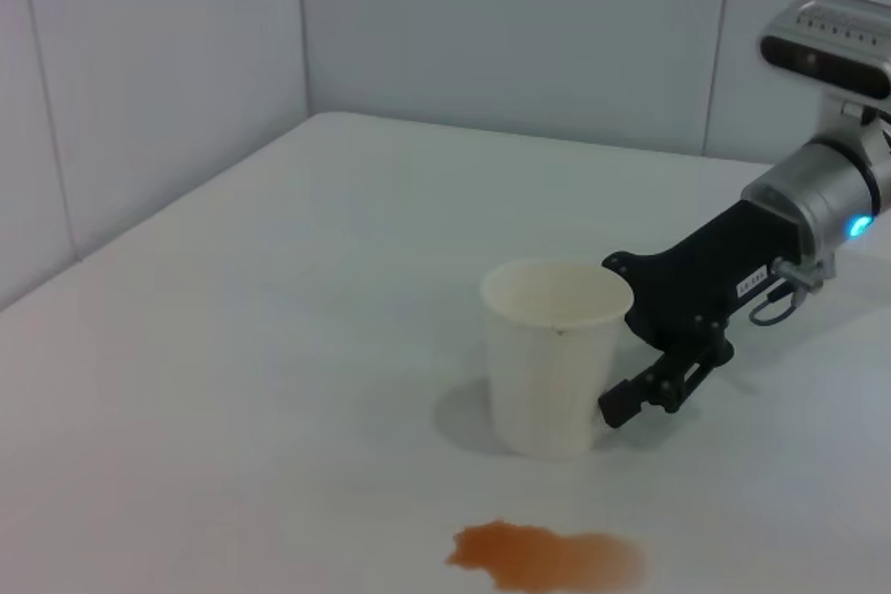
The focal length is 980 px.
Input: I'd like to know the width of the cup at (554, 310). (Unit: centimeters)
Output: 5.8 cm wide.
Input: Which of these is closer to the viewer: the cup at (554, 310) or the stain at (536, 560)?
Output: The stain is closer to the camera.
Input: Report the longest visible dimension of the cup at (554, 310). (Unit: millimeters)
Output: Estimated 98 mm.
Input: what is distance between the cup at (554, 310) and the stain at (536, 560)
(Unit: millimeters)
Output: About 134 mm.
